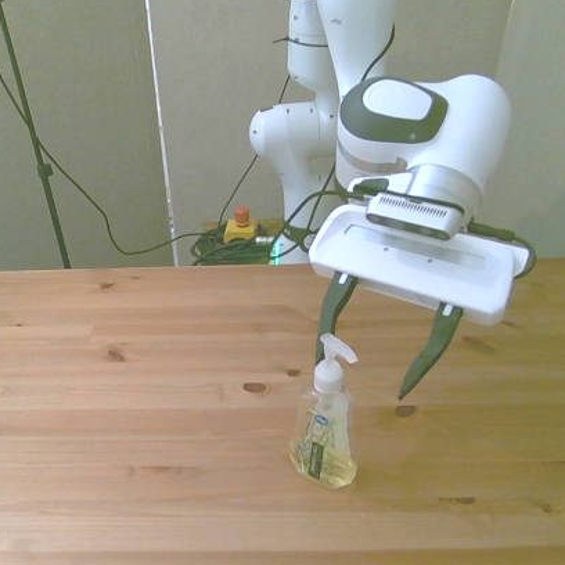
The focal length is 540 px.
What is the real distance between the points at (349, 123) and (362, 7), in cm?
19.6
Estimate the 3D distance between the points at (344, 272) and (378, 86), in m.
0.196
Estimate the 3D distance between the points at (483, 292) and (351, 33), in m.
0.387
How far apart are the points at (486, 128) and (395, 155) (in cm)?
9.0
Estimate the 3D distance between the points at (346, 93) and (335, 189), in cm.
13.2
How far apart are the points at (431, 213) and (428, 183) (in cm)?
3.0
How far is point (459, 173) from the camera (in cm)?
53.2
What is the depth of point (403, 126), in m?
0.544
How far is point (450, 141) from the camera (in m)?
0.544
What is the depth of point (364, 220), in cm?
56.8
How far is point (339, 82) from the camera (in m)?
0.715
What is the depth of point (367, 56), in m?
0.699
